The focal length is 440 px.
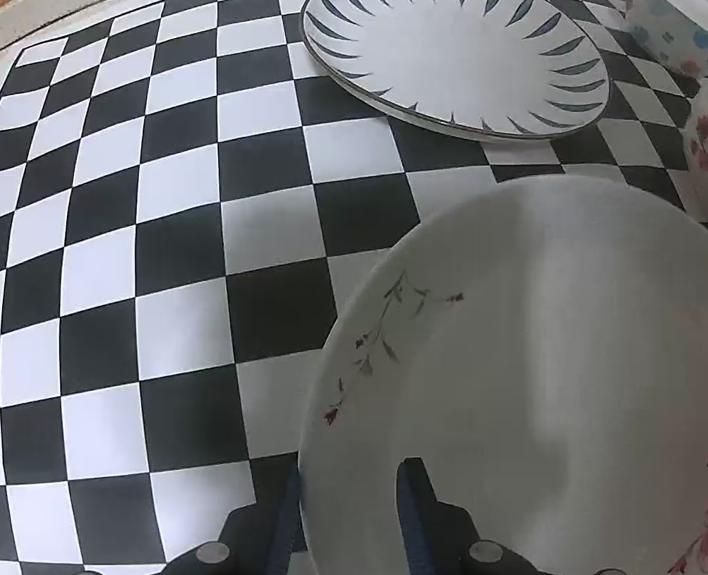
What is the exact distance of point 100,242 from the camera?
19.3 cm

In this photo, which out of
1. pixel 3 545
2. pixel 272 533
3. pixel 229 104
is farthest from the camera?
pixel 229 104

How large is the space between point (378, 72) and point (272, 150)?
8.3 centimetres

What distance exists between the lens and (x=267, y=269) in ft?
0.621

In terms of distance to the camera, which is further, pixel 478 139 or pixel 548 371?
pixel 478 139

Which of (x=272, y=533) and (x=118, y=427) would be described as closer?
(x=272, y=533)

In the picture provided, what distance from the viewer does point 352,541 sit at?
0.126 metres

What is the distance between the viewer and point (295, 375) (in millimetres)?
173

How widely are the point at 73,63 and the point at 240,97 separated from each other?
16.7 cm

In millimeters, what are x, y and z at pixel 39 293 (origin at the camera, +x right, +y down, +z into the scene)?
(-165, -4, 183)

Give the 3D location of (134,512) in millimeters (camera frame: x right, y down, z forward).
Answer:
(-95, 93, 148)

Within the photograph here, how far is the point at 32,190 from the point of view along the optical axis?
8.12 inches

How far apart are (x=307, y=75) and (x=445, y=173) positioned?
10.4cm

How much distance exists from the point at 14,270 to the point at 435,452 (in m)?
0.238

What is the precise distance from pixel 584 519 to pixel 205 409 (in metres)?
0.170

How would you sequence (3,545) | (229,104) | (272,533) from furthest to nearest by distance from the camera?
(229,104) → (3,545) → (272,533)

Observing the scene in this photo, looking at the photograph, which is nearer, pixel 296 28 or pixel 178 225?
pixel 178 225

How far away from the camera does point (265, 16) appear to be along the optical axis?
259 millimetres

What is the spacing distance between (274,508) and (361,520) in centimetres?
5.4

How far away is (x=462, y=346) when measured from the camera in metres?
0.166

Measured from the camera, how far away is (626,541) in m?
0.137

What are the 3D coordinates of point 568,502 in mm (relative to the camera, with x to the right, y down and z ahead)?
(92, 87, 148)

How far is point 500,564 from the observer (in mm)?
67
